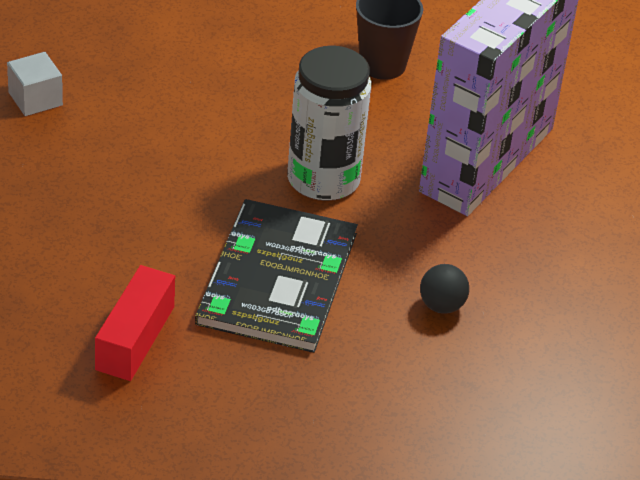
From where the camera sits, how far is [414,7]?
218.1cm

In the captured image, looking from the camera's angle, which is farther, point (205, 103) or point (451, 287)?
point (205, 103)

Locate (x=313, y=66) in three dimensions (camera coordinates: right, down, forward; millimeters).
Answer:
(-6, -171, 1966)

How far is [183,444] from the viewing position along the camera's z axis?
180.0 cm

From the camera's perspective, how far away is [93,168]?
6.759 ft

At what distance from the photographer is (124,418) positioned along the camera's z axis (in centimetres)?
181.7

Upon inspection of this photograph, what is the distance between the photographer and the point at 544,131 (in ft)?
7.009

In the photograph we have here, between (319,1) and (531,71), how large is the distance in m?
0.369

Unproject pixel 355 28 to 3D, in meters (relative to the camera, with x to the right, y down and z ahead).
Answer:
(0.040, -0.241, 2.263)

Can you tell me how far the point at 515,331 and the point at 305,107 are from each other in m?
0.303

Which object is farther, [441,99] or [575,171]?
[575,171]

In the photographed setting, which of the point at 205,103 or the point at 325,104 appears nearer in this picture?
the point at 325,104

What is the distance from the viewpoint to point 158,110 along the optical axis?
213.4 cm

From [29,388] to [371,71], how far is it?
0.582m

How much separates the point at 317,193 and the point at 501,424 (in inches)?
13.27

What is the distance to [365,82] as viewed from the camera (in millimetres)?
1962

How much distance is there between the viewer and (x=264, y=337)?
6.230 feet

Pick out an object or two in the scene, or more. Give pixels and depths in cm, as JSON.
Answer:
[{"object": "box", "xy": [493, 95], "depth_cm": 194.9}, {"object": "book", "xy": [277, 275], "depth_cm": 194.6}]
